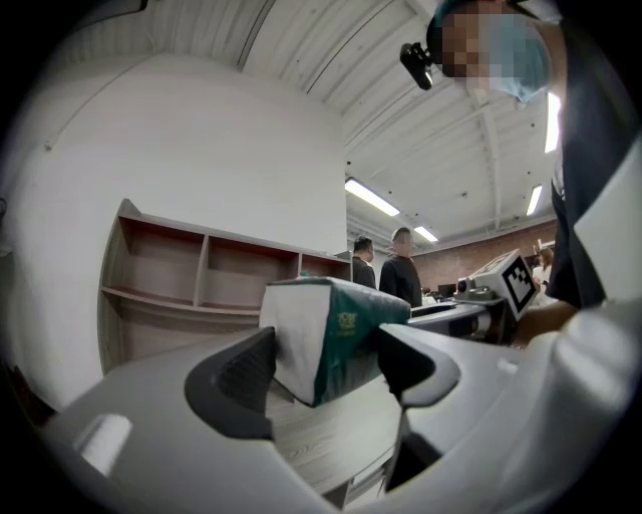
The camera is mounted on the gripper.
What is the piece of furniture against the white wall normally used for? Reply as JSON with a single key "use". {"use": "storing or displaying things"}
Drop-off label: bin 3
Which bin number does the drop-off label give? The label gives bin 3.
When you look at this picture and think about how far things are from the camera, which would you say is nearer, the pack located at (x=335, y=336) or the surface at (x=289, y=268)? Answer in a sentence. For the pack located at (x=335, y=336) versus the surface at (x=289, y=268), closer to the camera is the pack located at (x=335, y=336).
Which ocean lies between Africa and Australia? The Indian Ocean lies between Africa and Australia.
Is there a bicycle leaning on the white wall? No, there is no bicycle leaning on the white wall.
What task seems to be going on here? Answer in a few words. Gripping a green and white package
